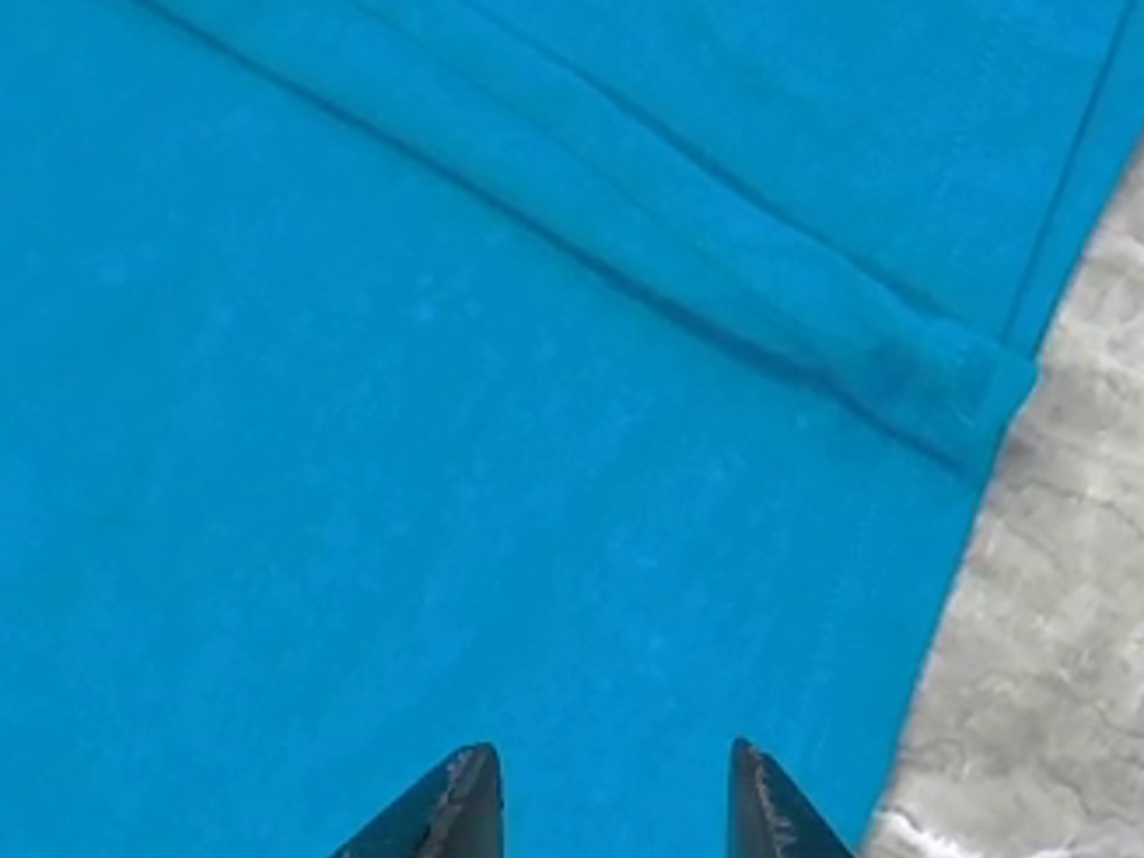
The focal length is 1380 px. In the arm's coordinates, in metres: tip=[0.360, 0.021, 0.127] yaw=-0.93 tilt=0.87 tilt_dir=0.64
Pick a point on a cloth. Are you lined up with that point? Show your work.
Cloth: pixel (204, 302)
Where the gripper would land if lowered vertically: (638, 708)
Error right in the image: about -0.083 m
Error up in the image: about 0.077 m
Image right, in the arm's axes = (cos(yaw), sin(yaw)) = (cos(-0.93), sin(-0.93)) = (0.598, -0.802)
Image up, in the arm's axes = (-sin(yaw), cos(yaw)) = (0.802, 0.598)
Move = error right * image right + error up * image up = -0.083 * (0.598, -0.802) + 0.077 * (0.802, 0.598) = (0.012, 0.113) m
Target = tip + move = (0.360, 0.021) + (0.012, 0.113) = (0.372, 0.134) m
Length of the move = sqrt(0.012^2 + 0.113^2) = 0.114 m
Lined up (within 0.02 m)? 0.114 >= 0.02, so no
